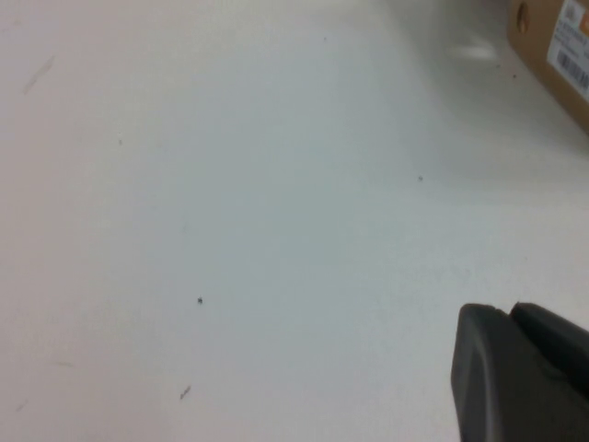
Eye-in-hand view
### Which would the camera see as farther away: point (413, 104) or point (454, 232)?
point (413, 104)

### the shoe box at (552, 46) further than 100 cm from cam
no

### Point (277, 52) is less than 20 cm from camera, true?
no

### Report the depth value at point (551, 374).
roughly 8.5 cm

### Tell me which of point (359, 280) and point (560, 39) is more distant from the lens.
point (560, 39)

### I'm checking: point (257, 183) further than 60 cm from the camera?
no

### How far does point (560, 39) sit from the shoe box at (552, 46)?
roughly 1.1 cm

